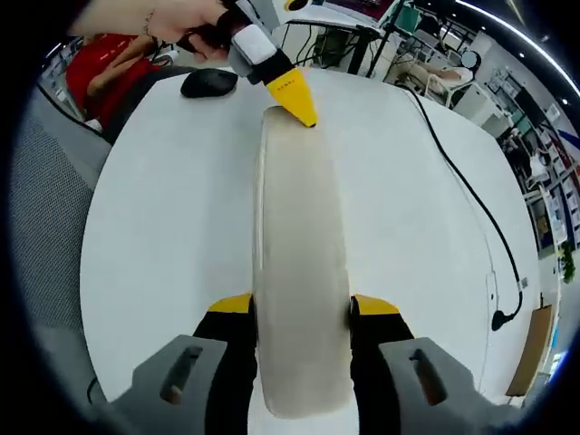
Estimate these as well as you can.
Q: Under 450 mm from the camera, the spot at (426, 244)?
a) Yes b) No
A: a
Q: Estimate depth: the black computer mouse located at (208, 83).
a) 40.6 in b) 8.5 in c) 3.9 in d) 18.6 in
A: b
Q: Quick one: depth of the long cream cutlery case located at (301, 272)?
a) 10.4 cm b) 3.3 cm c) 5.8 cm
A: a
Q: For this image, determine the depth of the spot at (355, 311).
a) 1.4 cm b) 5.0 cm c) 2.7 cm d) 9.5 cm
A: d
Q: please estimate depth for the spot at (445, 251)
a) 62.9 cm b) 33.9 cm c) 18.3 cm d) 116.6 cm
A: c
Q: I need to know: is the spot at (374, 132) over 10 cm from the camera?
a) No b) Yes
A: b
